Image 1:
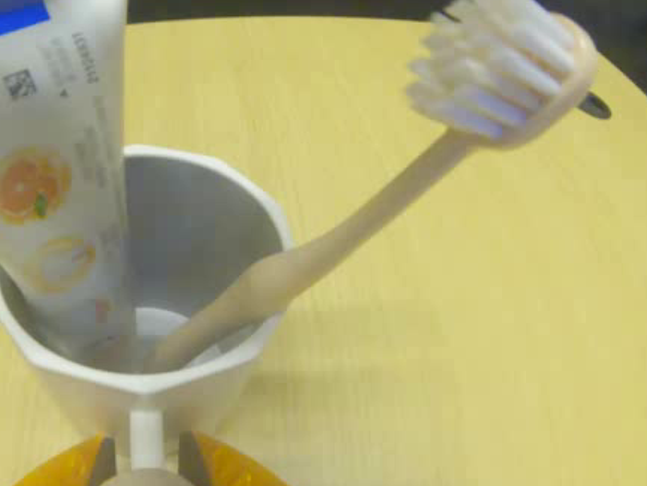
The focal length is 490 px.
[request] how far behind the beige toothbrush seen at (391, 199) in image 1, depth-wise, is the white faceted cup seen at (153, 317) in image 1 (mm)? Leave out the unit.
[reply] 94
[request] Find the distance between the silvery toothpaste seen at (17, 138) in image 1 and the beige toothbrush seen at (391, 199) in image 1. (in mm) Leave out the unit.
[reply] 67
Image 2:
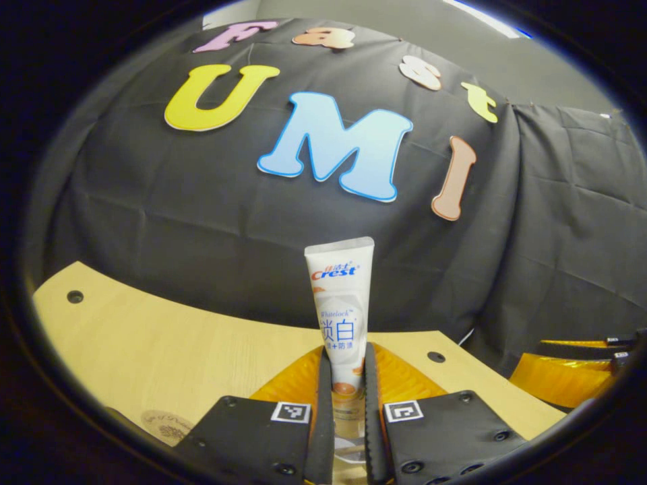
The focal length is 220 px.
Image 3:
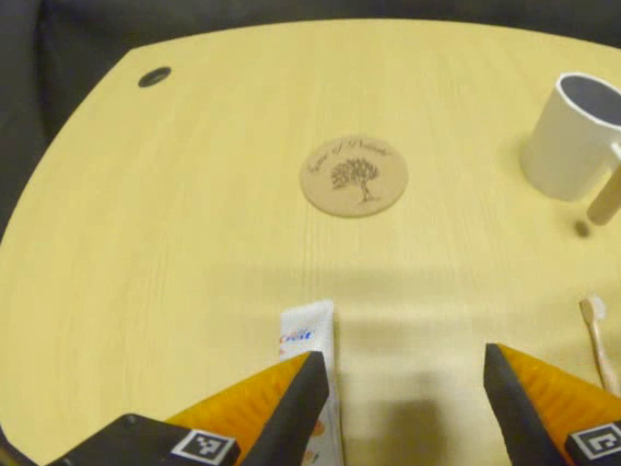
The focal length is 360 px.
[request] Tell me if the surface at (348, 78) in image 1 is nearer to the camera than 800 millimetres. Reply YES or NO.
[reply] YES
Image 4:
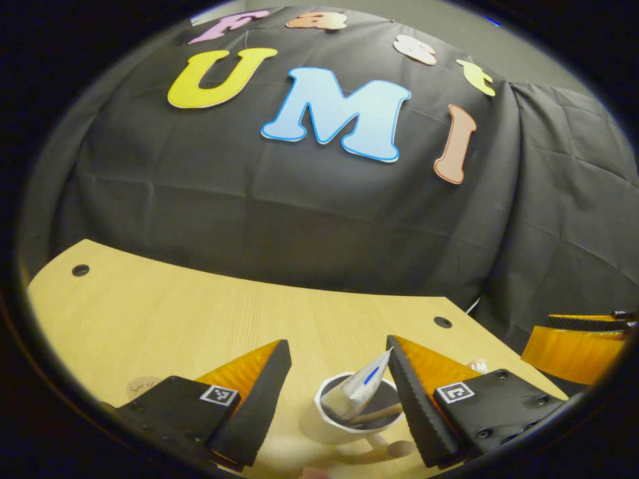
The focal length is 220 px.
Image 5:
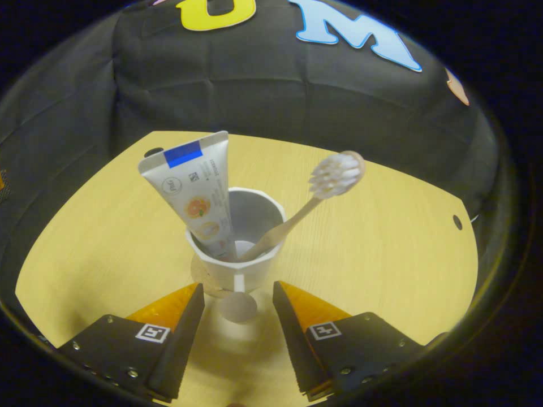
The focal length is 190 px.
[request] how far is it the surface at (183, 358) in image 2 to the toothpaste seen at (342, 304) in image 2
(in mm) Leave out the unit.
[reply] 386
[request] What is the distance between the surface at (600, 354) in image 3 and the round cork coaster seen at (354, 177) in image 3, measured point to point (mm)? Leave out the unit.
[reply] 275
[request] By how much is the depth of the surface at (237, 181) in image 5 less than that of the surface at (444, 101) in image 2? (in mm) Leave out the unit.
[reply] 281
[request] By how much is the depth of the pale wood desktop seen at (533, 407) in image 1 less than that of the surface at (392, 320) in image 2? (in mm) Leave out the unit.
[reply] 519
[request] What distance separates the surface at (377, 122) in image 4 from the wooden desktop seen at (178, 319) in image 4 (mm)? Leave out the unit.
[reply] 777
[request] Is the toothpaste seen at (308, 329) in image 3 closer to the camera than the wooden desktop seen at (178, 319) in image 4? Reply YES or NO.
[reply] YES
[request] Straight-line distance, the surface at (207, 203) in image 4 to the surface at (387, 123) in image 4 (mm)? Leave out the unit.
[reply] 623
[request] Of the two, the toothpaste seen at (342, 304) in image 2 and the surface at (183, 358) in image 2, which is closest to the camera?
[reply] toothpaste seen at (342, 304) in image 2
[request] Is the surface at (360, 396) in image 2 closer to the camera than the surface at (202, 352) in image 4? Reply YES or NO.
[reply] YES
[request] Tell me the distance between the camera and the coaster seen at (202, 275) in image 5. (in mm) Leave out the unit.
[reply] 198
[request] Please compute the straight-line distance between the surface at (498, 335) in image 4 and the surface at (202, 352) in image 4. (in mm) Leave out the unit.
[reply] 1029
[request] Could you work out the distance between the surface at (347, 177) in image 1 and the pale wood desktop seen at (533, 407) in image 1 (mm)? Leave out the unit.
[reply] 172
